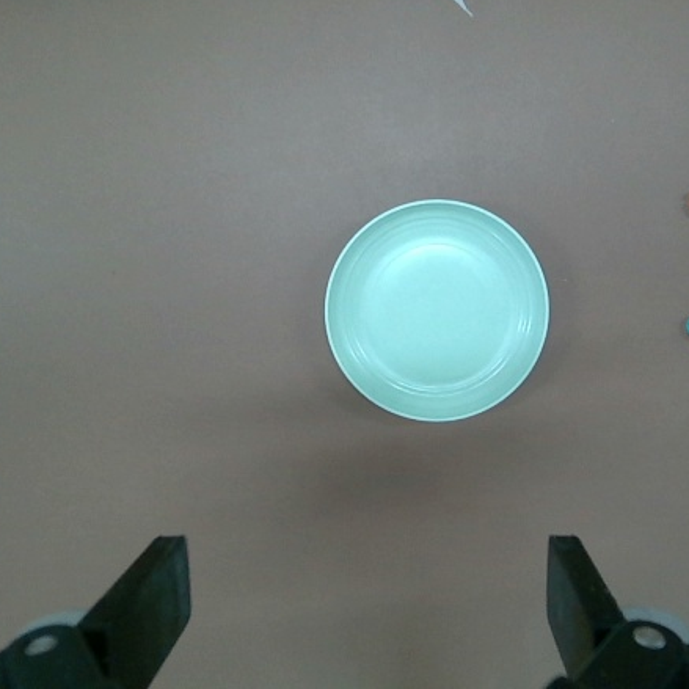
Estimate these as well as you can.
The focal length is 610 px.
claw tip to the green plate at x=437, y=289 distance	0.40 metres
